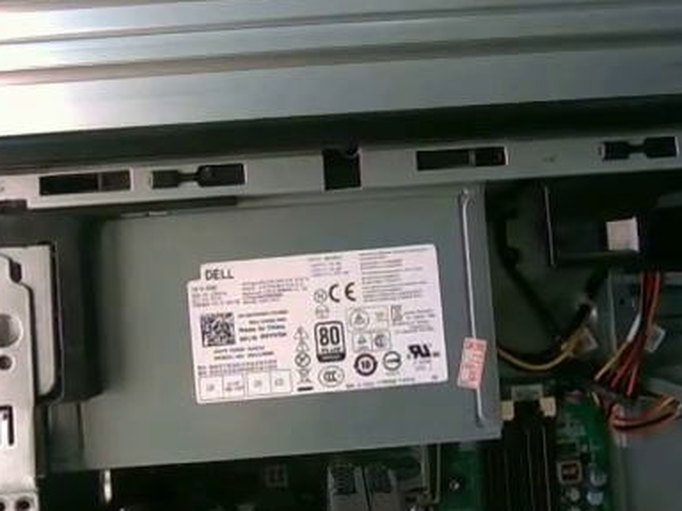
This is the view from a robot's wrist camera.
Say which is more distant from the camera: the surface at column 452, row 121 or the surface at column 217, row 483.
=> the surface at column 217, row 483
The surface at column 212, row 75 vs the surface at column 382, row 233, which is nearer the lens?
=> the surface at column 382, row 233
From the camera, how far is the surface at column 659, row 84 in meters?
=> 0.39 m
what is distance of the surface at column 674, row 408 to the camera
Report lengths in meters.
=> 0.35 m
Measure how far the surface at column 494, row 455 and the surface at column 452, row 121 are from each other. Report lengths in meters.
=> 0.21 m
